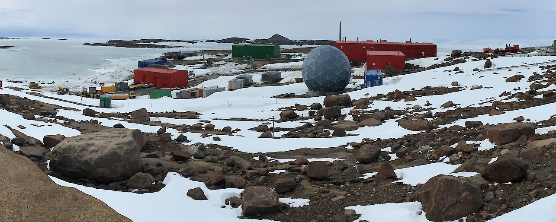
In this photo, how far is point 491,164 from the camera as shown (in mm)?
9030

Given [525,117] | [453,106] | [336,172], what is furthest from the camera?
[453,106]

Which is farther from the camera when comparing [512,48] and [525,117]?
[512,48]

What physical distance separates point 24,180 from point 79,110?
1748 cm

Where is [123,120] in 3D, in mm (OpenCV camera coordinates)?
(-6408, 404, 20190)

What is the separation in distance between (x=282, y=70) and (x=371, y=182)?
44.7 meters

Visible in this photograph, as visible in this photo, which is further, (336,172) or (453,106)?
(453,106)

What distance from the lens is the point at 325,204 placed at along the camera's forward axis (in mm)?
9797

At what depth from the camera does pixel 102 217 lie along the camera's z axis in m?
5.09

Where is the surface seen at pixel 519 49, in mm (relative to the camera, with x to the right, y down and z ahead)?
(23592, -5961, 49141)

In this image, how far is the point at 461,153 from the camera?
12.5 meters

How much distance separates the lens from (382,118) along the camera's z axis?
19.6m

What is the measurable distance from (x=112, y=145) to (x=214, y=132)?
7.53 meters

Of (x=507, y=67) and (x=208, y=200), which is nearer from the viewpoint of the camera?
(x=208, y=200)

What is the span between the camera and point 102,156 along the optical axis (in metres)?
10.4

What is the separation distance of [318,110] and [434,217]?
51.0ft

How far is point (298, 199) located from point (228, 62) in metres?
64.1

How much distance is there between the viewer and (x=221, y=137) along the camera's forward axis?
56.5 feet

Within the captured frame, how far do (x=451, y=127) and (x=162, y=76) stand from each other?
35.5 m

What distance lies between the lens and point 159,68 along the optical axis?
57315 mm

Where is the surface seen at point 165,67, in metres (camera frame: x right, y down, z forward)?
(-13.48, -5.17, 58.52)

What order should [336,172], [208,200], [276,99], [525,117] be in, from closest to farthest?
[208,200] → [336,172] → [525,117] → [276,99]

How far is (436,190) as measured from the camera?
8231mm
